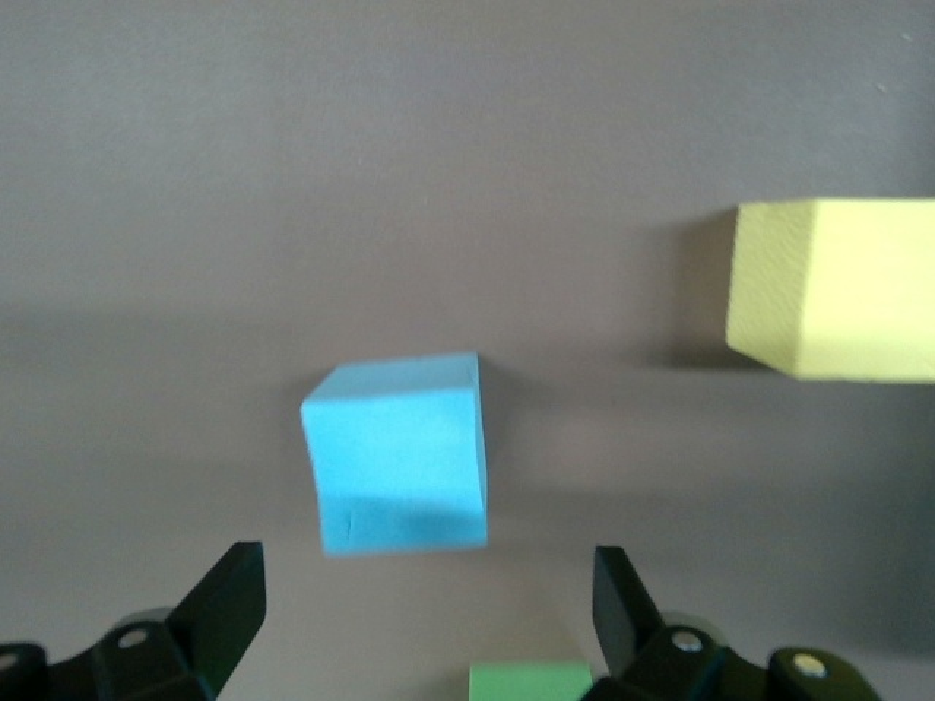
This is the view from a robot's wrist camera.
Input: For the fingers to point straight at the block seen at (399, 453), how much horizontal and vertical travel is needed? Use centimetres. A rough figure will do. Reply in plain English.
Output: The offset is 1 cm left and 2 cm up.
Input: In the direction the gripper is pointing, how far off is the block seen at (399, 453)? Use centimetres. A rough figure will do. Reply in plain English.
Output: Roughly 3 cm ahead of the tips.
